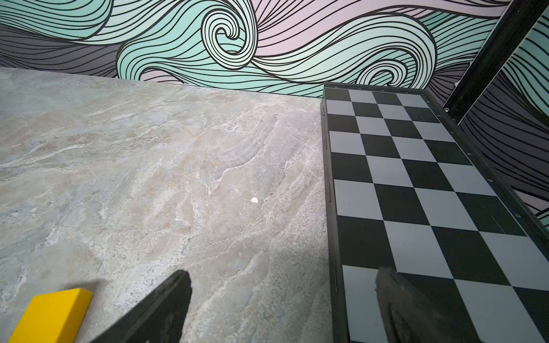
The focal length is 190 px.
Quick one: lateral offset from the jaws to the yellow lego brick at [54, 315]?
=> Left 6.3 inches.
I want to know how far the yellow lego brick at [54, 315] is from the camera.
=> 5.4 inches.
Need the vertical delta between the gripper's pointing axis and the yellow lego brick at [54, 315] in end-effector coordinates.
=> Down 2.4 inches.
